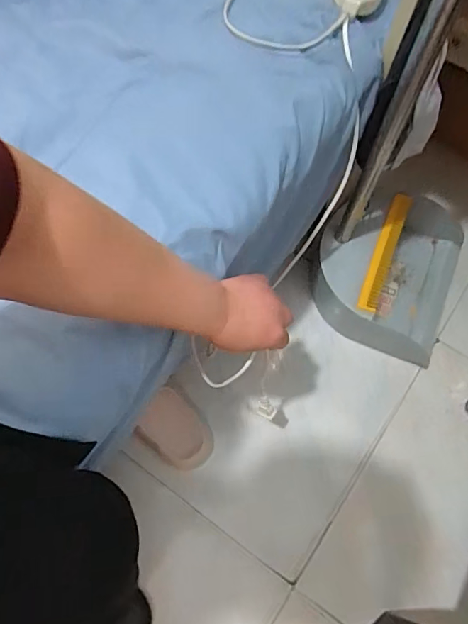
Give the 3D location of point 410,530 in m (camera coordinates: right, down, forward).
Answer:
(0.288, 0.359, 0.745)

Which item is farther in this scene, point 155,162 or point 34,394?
point 155,162

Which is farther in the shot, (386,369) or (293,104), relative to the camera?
(386,369)

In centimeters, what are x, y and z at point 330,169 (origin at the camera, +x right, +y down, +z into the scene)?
(12.0, -17.7, 57.7)

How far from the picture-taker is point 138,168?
0.464 metres

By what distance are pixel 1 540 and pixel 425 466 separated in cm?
66.8

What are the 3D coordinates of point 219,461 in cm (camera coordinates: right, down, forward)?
(-2.6, 26.0, 77.6)

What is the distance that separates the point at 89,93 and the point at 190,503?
0.626 metres

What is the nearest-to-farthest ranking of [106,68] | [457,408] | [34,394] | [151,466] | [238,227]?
[34,394] < [238,227] < [106,68] < [151,466] < [457,408]

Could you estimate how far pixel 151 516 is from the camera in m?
0.734

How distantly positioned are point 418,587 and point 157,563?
16.35 inches

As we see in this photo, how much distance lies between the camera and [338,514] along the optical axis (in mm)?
753

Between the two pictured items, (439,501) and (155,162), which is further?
(439,501)

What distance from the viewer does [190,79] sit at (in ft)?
1.687

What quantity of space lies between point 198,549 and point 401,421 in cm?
41.8

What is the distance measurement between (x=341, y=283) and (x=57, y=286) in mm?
570

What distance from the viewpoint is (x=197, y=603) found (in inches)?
27.54

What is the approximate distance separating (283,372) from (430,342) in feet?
0.926

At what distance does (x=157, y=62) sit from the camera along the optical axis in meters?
0.521

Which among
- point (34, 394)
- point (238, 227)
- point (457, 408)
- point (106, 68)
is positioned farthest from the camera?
point (457, 408)

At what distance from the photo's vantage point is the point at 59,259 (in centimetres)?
27.5

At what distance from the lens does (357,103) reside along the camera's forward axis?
1.785 feet

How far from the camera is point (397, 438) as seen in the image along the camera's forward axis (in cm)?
80.7
